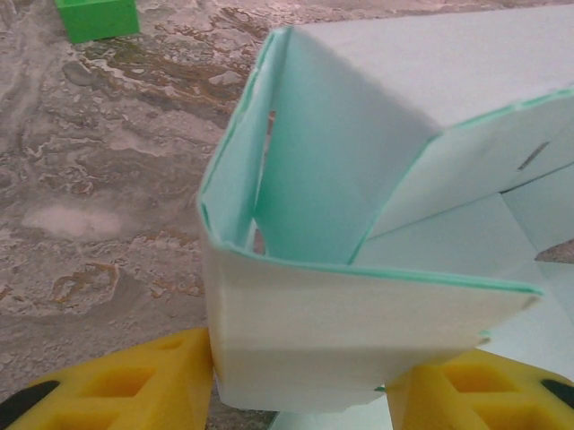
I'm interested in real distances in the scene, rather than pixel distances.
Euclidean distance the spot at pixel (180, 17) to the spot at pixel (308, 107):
6 inches.
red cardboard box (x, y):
Not found.
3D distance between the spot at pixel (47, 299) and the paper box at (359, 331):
5 inches.
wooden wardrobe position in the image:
Not in frame.
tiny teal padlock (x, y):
Tiny teal padlock not found.
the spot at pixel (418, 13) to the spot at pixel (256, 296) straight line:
10 inches.
